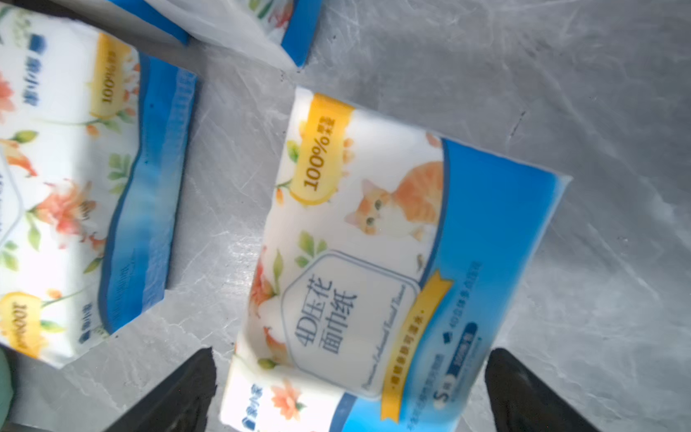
Who's farther from the camera here, the spot at [262, 91] or the cat-print pack seen at [393, 242]? -> The spot at [262, 91].
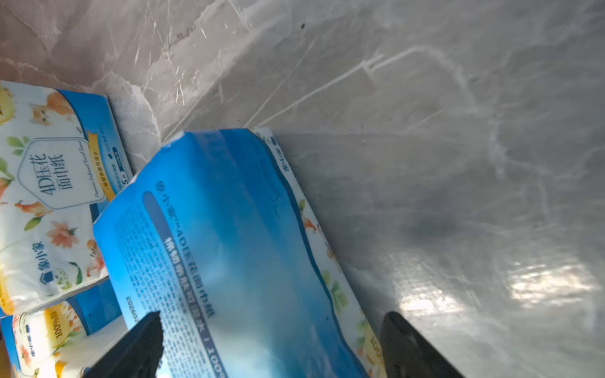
Who's farther from the camera here, the spot at [102, 273] or the lone pack seen at [230, 232]? -> The spot at [102, 273].
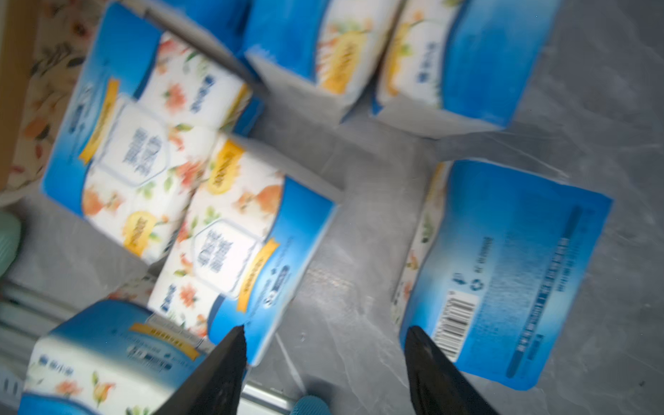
Who's farther from the camera here, the spot at [120, 223] or the spot at [250, 30]? -> The spot at [120, 223].
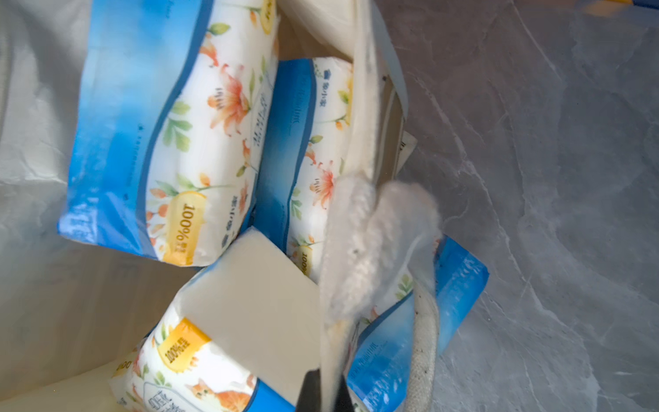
Who's farther from the camera here, the spot at [596, 124] or the cat-print pack seen at [203, 386]? -> The spot at [596, 124].
